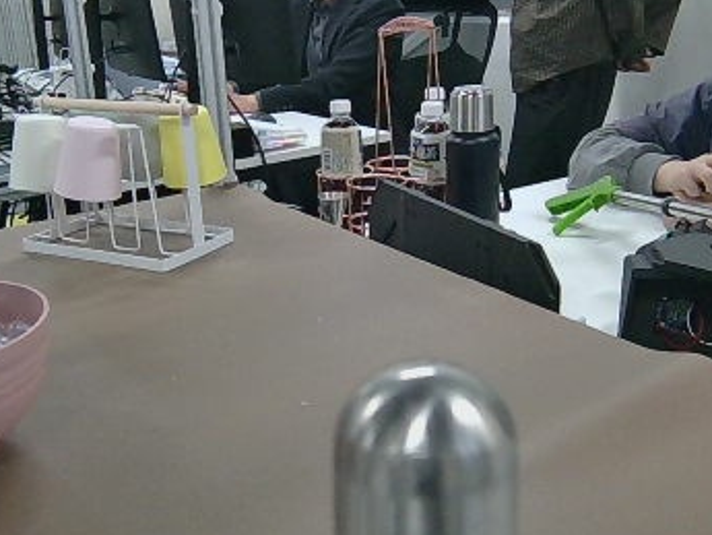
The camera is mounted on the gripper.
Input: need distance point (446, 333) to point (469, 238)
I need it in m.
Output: Around 0.212 m.
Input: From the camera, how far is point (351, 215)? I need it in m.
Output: Around 1.364 m.
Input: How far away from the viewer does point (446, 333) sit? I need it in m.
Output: Around 0.845 m.
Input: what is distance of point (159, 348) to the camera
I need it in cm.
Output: Around 84.9 cm.
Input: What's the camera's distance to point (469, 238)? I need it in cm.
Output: Around 103.2 cm.
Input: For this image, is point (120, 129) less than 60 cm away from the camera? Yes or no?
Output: No.
